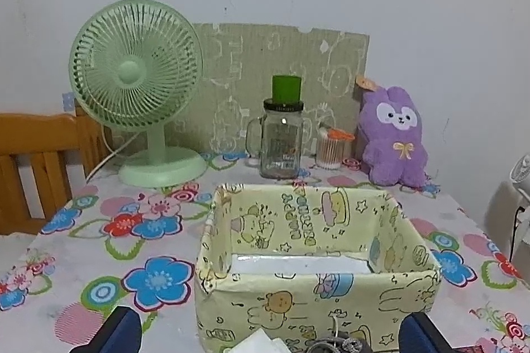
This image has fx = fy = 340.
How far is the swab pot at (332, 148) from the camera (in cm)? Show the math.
Actual span ≈ 6.8 cm
Edge pixels: (316, 144), (348, 154)
Span in the image = √((348 - 316)² + (154 - 144)²) = 34 px
Distance = focal length · actual span / span in the image = 340 · 6.8 / 34 = 68.0 cm
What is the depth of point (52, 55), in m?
0.608
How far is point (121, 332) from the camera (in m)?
0.094
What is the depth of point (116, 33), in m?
0.417
